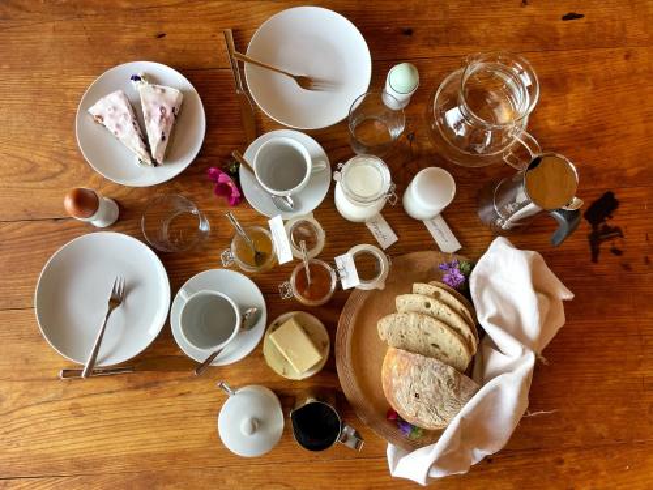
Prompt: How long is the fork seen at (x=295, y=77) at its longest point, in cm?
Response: 15.9 cm

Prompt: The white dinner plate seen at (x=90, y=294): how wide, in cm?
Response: 20.5 cm

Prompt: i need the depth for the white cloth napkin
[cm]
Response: 96.7 cm

